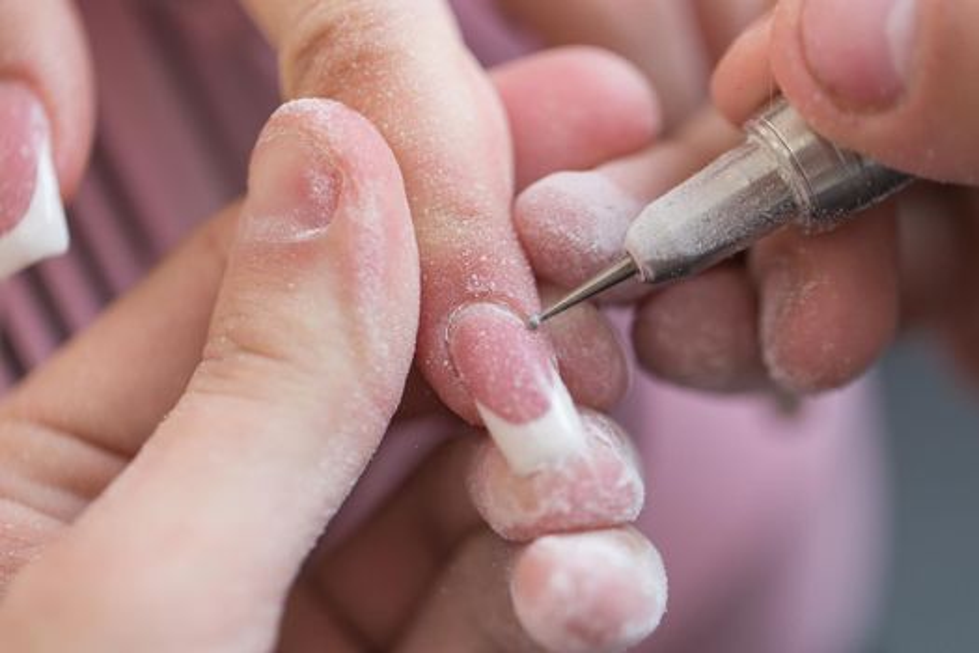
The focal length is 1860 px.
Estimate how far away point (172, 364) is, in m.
0.255
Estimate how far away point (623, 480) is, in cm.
21.8
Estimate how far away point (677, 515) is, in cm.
34.1
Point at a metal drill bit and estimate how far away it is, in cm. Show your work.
Position in the image: (588, 290)
Opposite edges: (528, 325), (634, 263)
Size in pixels = sqrt((634 - 528)^2 + (325 - 263)^2) = 123 px
Physical size ≈ 1.5 cm
Distance from the camera = focal length * physical size / size in pixels = 1860 * 1.5 / 123 = 22.7 cm
